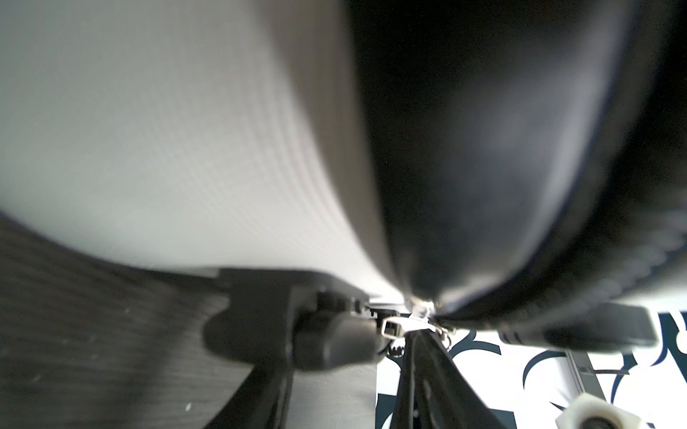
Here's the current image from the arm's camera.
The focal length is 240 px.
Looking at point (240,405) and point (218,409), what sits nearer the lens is point (240,405).
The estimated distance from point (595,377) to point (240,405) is 73.7 centimetres.
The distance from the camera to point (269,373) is 7.4 centimetres.
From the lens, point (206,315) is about 10.7 centimetres away.
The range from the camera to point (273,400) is 7.8 centimetres.
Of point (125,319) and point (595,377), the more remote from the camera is point (595,377).
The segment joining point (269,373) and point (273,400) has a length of 1.1 centimetres.
